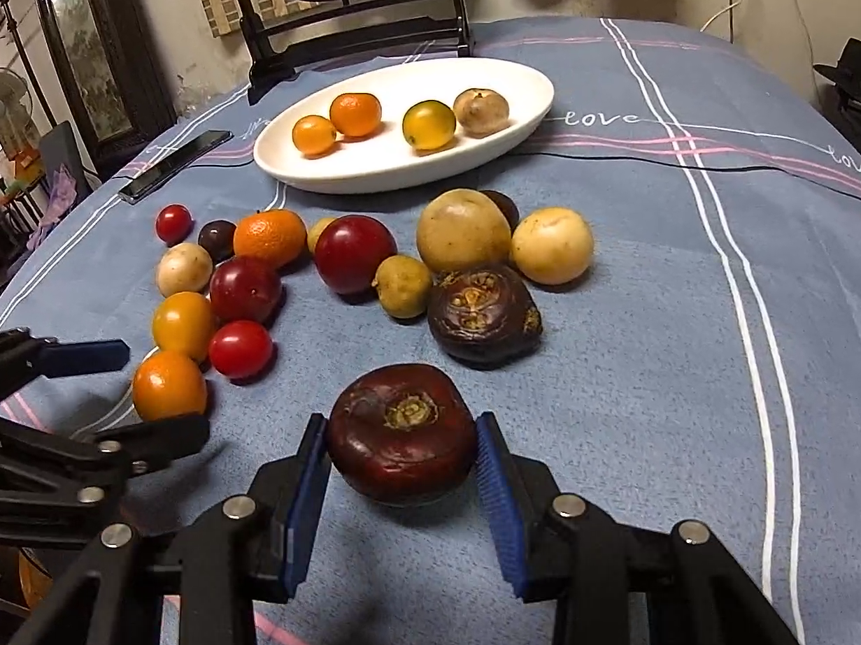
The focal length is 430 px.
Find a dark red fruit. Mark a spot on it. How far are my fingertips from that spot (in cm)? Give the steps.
Where the fingertips would meet: pixel (409, 435), depth ~ 12.9 cm
Dark red fruit: pixel (402, 432), depth ~ 10.7 cm
Ahead = object depth - fingertip depth = 10.7 - 12.9 = -2.2 cm
Right of the fingertips ~ -0.2 cm
Down from the fingertips ~ -0.7 cm
Distance = sqrt(ahead**2 + right**2 + down**2) = sqrt((-2.2)**2 + (-0.2)**2 + (-0.7)**2) = 2.3 cm
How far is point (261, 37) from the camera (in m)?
0.583
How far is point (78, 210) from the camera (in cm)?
44.7
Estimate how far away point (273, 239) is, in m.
0.229
